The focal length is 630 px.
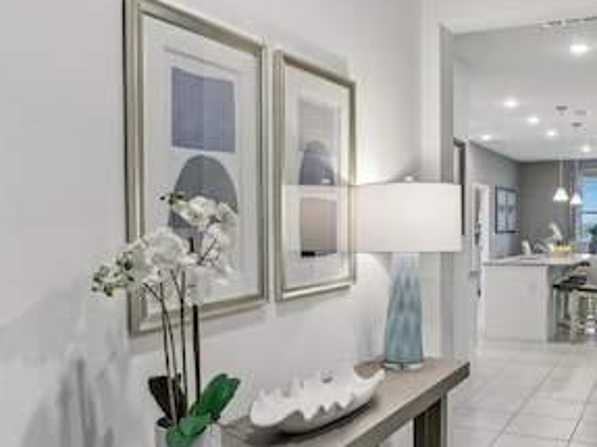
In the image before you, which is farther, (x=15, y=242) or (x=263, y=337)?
(x=263, y=337)

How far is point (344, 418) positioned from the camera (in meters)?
1.83

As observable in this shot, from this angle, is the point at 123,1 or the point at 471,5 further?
the point at 471,5

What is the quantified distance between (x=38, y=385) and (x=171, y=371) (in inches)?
10.1

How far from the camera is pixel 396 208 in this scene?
91.0 inches

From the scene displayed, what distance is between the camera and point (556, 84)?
5.70m

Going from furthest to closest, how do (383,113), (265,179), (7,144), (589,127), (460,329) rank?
(589,127) → (460,329) → (383,113) → (265,179) → (7,144)

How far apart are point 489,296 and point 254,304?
546 cm

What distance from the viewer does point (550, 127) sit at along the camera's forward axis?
8.26 m

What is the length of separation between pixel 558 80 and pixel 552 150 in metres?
5.56

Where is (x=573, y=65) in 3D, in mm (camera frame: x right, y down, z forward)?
(2354, -1357, 5054)

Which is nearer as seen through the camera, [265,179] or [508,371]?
[265,179]

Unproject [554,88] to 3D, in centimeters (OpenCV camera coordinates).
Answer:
(254, -134, 587)

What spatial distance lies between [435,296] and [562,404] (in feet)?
6.35

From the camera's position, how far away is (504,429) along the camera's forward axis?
380cm

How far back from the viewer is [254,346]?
2004 mm

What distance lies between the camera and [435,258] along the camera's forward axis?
10.00 ft

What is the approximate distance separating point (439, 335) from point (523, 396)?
1.91 meters

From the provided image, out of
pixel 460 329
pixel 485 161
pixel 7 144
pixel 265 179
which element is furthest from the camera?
pixel 485 161

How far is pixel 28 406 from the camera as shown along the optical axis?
1.40 m

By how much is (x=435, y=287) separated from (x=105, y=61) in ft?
6.56

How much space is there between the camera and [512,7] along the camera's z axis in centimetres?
287

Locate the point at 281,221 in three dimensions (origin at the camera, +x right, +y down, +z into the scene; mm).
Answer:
(-39, -6, 2122)
